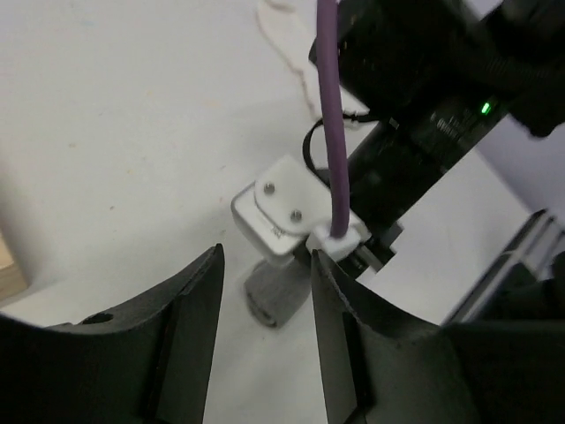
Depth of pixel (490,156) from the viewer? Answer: Roughly 25.8 in
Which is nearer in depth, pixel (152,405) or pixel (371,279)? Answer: Pixel (152,405)
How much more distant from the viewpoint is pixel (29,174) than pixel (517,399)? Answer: Roughly 10.5 in
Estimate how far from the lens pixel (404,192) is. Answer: Roughly 8.8 in
